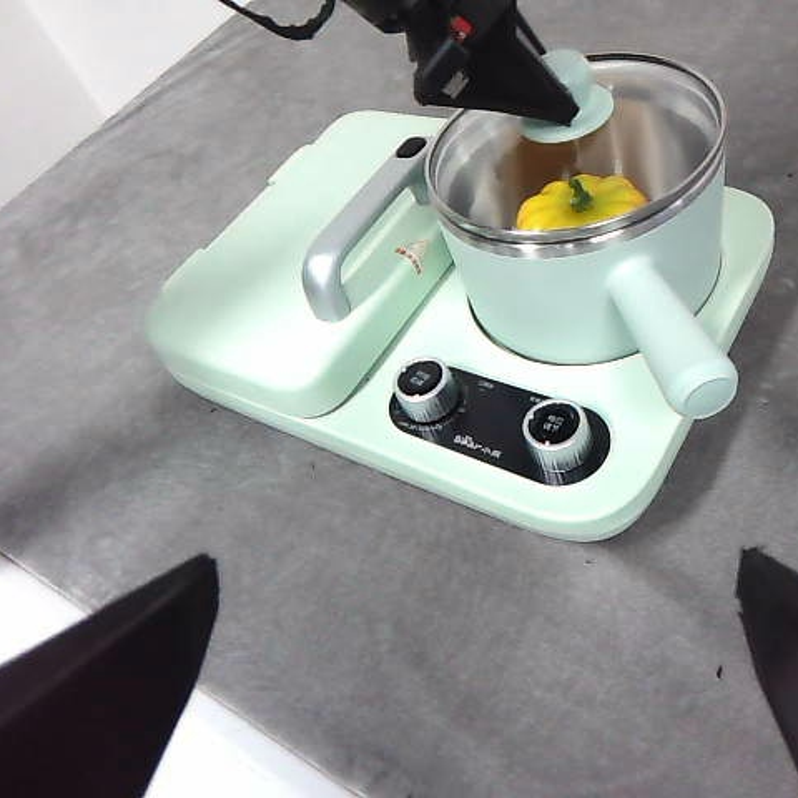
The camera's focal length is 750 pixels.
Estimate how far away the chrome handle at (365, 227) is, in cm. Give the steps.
Physical span ~ 12.8 cm
Endpoints: (310, 306), (427, 140)
Span in the image = sqrt((427 - 310)**2 + (306 - 140)**2) = 203 px
Distance = focal length * physical span / span in the image = 750 * 12.8 / 203 = 47.3 cm
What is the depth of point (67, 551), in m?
0.505
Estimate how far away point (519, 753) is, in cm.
35.5
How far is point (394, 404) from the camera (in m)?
0.429
